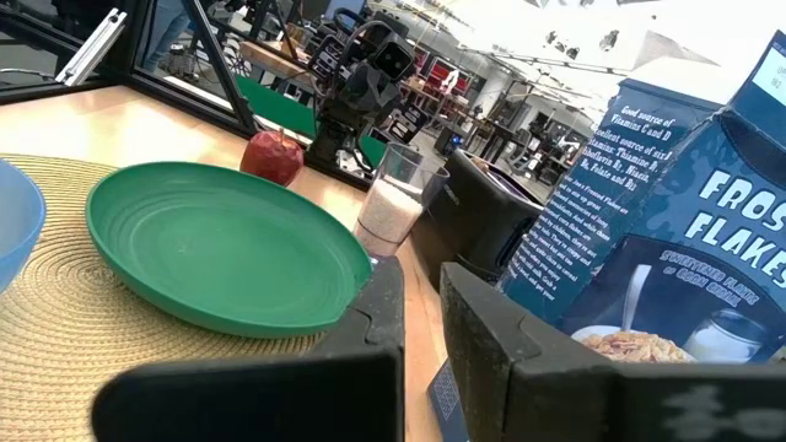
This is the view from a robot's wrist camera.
How far does the green plate at (216,243) sit from the gripper fingertips in centimeters? No need to be exact.
32 centimeters.
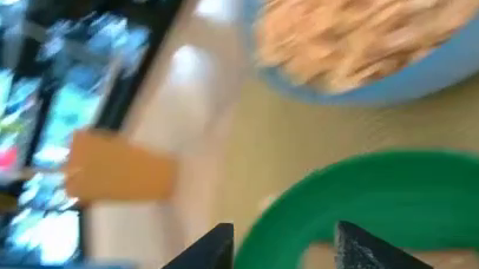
How far does the green plate at (435,199) sit from the gripper fingertips in centimeters? No need to be exact.
10 centimeters.
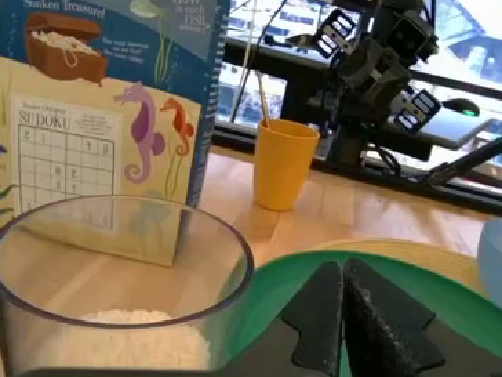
How far does the orange cup at (284,141) sit from the gripper fingertips in centimeters? No need to be exact.
44 centimeters.
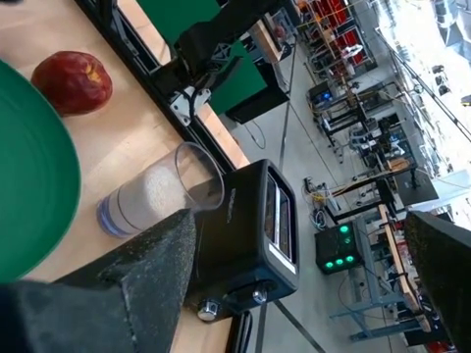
How far does the red apple at (71,78) sit from the gripper fingertips in centimeters? No need to be exact.
36 centimeters.
